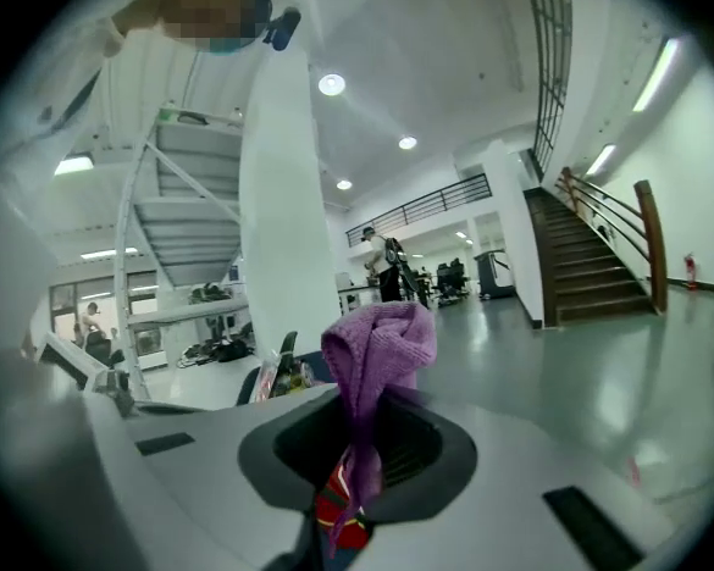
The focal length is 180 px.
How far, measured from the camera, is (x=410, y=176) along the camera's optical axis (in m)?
5.432

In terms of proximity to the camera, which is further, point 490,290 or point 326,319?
point 490,290

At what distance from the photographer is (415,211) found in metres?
5.569

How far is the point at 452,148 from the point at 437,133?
28.74 inches

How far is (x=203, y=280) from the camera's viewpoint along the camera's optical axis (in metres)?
1.645

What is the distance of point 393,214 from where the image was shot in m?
6.050

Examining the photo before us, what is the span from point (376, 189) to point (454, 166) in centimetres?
276.8

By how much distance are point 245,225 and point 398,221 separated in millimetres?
6007

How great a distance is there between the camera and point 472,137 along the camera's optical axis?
395.6 centimetres

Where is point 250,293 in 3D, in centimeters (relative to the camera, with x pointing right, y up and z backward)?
(-36.2, -2.4, -58.4)

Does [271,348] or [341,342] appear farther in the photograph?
[271,348]

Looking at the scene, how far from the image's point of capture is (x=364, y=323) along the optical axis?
0.092 metres

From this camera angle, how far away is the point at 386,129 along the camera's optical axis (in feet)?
13.677

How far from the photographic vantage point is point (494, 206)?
13.322 ft

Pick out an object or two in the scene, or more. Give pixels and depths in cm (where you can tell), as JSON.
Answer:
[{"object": "staircase", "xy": [601, 260]}, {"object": "cloth", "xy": [375, 345], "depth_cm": 8.6}]

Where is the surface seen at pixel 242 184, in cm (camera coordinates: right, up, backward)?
(-44.3, 39.0, -60.8)

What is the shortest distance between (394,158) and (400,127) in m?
1.207

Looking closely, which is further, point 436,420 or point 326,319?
point 326,319
